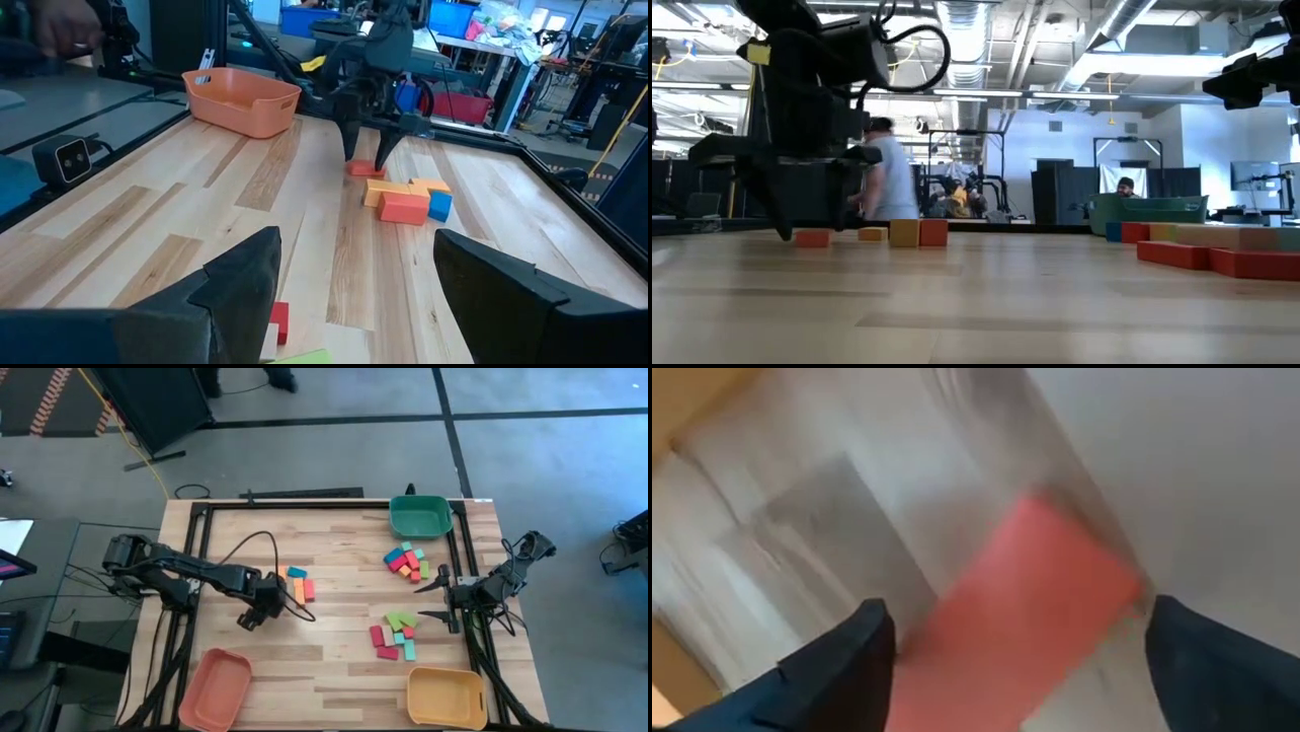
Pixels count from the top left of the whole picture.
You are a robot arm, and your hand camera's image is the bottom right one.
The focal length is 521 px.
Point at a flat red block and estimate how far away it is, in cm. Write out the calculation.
Position in the image: (1005, 637)
Endpoints: (945, 597), (1056, 688)
Apparent span = √((1056 - 945)² + (688 - 597)²) = 144 px
Real span ≈ 3.0 cm
Distance = focal length × real span / apparent span = 521 × 3.0 / 144 = 10.9 cm
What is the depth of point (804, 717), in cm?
6.2
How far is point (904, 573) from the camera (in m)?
0.119
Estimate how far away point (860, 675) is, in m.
0.081
